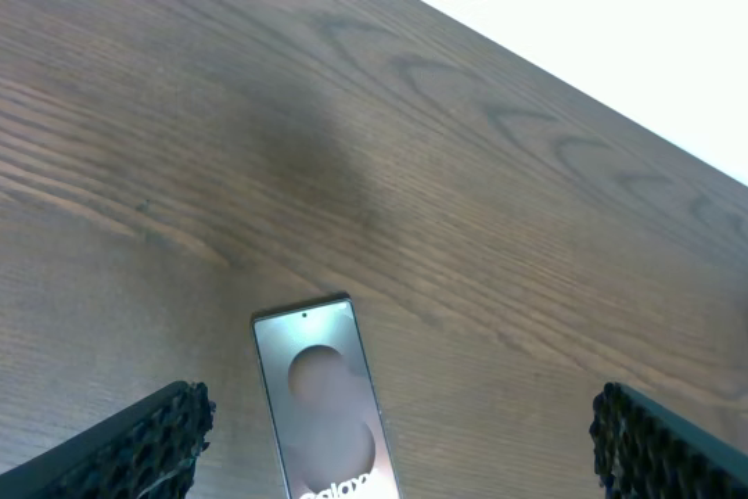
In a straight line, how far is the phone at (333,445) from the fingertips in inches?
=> 9.9 inches.
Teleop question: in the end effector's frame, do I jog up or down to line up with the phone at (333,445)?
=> Down.
